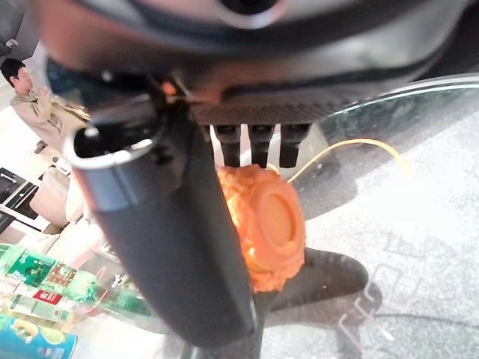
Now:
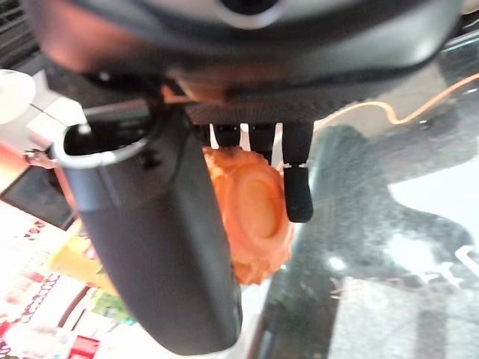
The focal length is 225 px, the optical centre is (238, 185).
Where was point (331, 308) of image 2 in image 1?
out of view
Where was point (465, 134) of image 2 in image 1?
[346, 178]
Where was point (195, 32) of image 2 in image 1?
on the gripper
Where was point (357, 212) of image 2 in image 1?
hidden
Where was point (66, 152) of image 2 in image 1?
on the gripper
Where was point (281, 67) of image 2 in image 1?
on the gripper
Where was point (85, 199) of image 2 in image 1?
on the gripper
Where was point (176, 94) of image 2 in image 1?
on the gripper
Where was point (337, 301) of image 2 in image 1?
out of view
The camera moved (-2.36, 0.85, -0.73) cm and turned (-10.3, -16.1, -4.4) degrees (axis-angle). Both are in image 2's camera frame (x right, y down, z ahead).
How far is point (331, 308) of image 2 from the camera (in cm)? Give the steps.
In image 1: out of view, so can't triangulate
Depth by eye ≈ 18.3 cm
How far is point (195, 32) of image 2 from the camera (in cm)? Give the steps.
In image 1: it moves with the camera, so can't triangulate
Depth by eye ≈ 4.1 cm
